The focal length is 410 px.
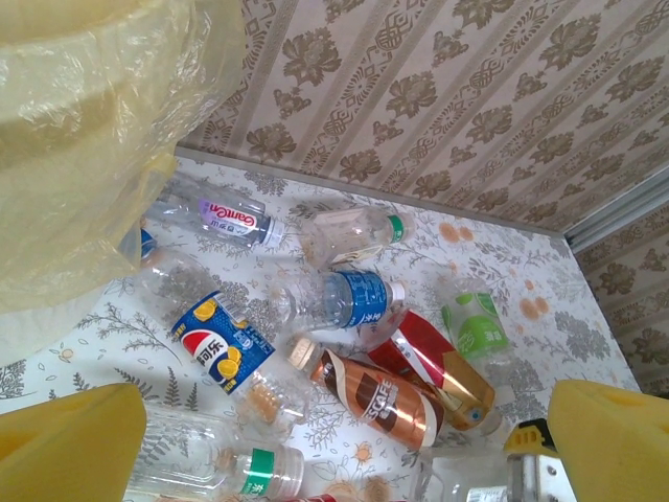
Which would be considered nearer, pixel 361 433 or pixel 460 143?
pixel 361 433

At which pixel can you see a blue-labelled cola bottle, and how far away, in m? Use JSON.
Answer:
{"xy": [218, 350], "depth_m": 0.347}

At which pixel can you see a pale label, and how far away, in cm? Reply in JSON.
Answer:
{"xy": [225, 221], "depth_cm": 42.5}

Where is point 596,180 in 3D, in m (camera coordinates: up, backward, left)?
(0.131, -0.743, -0.476)

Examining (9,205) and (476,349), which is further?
(476,349)

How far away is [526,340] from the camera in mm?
621

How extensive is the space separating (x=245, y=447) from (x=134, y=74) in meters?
0.285

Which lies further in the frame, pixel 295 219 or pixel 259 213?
pixel 295 219

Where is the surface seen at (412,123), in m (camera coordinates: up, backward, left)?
(0.176, -0.561, -0.103)

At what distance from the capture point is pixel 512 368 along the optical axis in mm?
576

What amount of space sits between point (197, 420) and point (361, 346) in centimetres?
19.6

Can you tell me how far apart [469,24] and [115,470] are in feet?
1.662

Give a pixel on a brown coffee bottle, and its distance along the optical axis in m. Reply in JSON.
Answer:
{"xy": [377, 391], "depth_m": 0.393}

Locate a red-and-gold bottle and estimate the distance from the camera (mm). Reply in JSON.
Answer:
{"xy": [435, 367], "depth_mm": 431}

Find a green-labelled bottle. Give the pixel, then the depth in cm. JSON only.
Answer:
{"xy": [476, 319], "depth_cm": 51.4}

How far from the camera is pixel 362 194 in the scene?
25.26 inches

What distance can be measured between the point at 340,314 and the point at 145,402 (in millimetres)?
204

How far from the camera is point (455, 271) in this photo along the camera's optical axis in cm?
62.8

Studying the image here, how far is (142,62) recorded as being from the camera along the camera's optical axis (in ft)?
0.491

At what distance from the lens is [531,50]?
0.485m

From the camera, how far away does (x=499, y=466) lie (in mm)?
363

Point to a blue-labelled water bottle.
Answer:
(350, 299)

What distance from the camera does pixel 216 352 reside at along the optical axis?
1.137 ft
